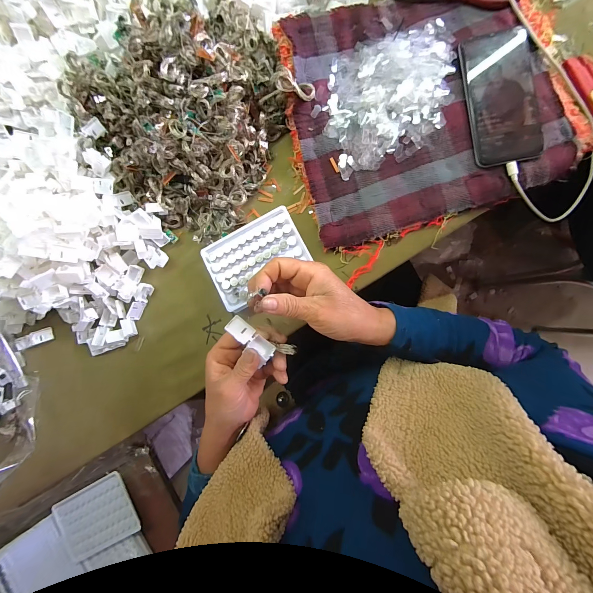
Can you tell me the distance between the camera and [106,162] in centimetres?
37.4

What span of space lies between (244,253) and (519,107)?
377 millimetres

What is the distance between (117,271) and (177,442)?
0.35m

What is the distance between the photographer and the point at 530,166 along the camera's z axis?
0.33 meters

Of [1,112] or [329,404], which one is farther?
[1,112]

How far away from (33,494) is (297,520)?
0.45 meters

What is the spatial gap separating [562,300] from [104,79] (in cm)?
142.8

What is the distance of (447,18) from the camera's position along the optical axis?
0.35 meters

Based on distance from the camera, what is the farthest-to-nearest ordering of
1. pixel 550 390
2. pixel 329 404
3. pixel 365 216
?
pixel 365 216 → pixel 329 404 → pixel 550 390

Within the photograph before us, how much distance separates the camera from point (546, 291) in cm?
102.0

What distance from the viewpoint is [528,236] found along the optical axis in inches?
38.89

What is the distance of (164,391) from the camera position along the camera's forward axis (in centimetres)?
39.2

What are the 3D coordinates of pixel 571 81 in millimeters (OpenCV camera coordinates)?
(334, -261, 332)

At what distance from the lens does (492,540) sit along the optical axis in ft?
0.41

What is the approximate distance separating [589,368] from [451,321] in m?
1.18

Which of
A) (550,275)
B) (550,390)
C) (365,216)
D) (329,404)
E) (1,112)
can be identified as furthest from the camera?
(550,275)

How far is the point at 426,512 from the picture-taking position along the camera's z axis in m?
0.14

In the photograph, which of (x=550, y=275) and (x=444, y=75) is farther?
(x=550, y=275)

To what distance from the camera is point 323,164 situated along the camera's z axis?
14.31 inches

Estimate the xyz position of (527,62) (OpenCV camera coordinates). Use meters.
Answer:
(0.275, -0.278, 0.325)

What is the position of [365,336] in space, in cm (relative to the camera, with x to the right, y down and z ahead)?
(6.8, 3.9, 26.9)

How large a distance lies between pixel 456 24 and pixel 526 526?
1.685 ft

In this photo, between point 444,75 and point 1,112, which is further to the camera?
point 1,112
